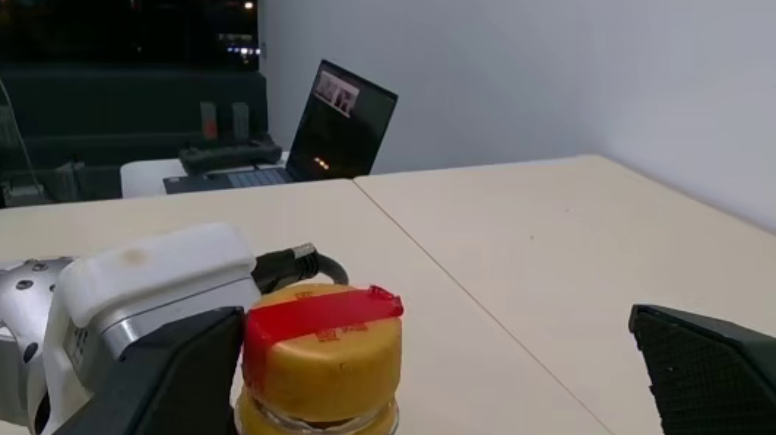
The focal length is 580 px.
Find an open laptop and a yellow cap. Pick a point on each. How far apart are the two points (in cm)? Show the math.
Open laptop: at (338, 117), depth: about 94.0 cm
Yellow cap: at (323, 346), depth: about 9.2 cm
Difference across the image: about 26.0 cm
Depth difference = 94.0 - 9.2 = 84.8 cm
Total distance = sqrt(difference across the image^2 + depth difference^2) = sqrt(26.0^2 + 84.8^2) = 88.7 cm
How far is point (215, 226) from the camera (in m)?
0.143
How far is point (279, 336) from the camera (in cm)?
9.4
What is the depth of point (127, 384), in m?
0.069
